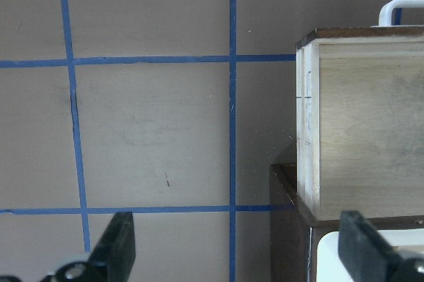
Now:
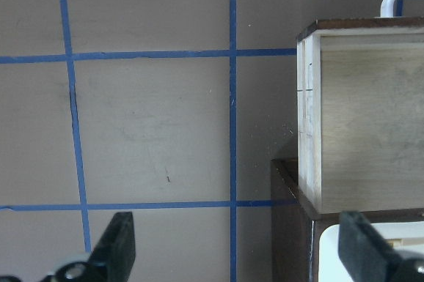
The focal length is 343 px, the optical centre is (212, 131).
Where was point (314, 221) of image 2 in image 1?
[312, 228]
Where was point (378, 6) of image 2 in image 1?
[377, 15]
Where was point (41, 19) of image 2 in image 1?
[43, 24]
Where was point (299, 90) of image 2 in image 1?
[298, 97]
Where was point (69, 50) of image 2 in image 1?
[70, 55]
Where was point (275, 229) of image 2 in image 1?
[274, 234]
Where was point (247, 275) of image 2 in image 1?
[246, 280]
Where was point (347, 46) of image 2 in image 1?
[346, 54]
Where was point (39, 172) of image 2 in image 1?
[39, 176]
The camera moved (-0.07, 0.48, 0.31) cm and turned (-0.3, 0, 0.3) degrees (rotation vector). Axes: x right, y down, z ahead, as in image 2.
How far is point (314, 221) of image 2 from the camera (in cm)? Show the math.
Match in image 1: (312, 228)
Lens distortion: small
Corrected for the turn = (312, 228) rotated by (0.3, 0, -0.3) degrees = (312, 226)
Disparity in y = 226 − 221 = 5 px, too small to triangulate
Estimated depth ≈ 32.2 cm
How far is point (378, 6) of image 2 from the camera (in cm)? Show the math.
Match in image 1: (377, 15)
Lens distortion: small
Corrected for the turn = (377, 15) rotated by (0.3, 0, -0.3) degrees = (377, 12)
Disparity in y = 12 − 6 = 6 px, too small to triangulate
Estimated depth ≈ 48.7 cm
